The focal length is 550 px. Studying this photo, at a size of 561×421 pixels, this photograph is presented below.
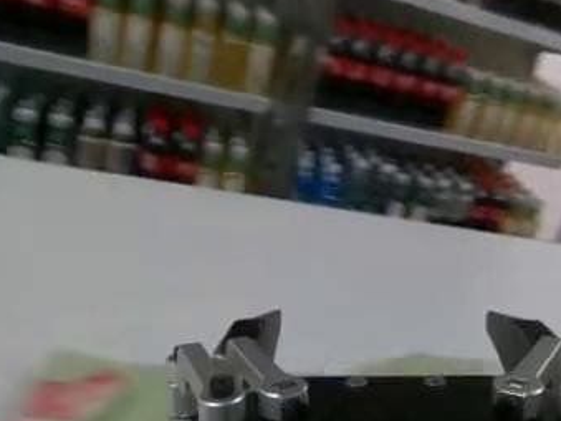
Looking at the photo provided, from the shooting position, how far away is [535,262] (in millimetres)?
672

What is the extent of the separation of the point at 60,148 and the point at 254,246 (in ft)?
3.22

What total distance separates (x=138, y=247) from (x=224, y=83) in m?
0.96

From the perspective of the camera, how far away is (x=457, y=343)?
0.47 metres

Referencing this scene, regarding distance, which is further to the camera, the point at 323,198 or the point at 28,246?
the point at 323,198

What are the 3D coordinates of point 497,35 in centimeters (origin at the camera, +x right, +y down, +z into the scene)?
(74.4, -59.8, 177.3)

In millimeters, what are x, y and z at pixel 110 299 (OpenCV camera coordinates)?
(-125, 65, 427)

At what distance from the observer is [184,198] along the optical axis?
611mm

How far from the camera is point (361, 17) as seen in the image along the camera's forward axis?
161.3 centimetres

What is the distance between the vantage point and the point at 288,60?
1322 mm

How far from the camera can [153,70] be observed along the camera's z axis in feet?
4.44

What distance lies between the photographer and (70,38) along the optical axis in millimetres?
1315

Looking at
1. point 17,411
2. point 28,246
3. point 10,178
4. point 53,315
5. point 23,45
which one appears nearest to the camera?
point 17,411

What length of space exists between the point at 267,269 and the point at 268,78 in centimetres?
95.9

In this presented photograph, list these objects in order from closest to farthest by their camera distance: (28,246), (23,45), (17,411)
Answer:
(17,411) < (28,246) < (23,45)

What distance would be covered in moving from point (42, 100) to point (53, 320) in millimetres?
1187

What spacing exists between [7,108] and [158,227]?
1.00 m

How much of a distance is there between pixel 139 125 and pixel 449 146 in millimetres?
858

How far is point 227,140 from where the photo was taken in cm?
153.5

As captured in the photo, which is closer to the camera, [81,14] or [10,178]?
[10,178]

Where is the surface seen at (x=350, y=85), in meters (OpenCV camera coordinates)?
(0.190, -0.335, 1.448)

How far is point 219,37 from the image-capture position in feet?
4.45

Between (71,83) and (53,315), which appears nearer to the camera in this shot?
(53,315)
